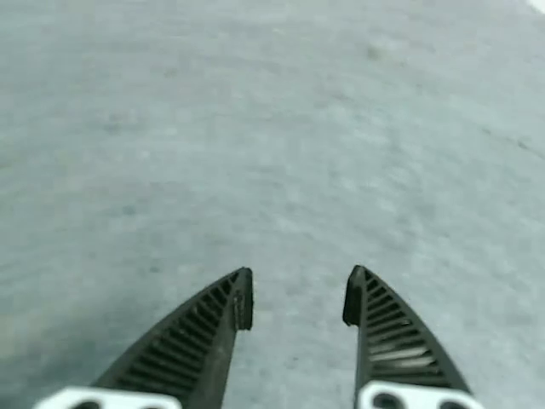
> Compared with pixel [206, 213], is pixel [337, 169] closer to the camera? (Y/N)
N
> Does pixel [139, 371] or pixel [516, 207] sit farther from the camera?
pixel [516, 207]
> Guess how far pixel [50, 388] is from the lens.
0.146 m
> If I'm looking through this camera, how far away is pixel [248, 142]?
0.229 m
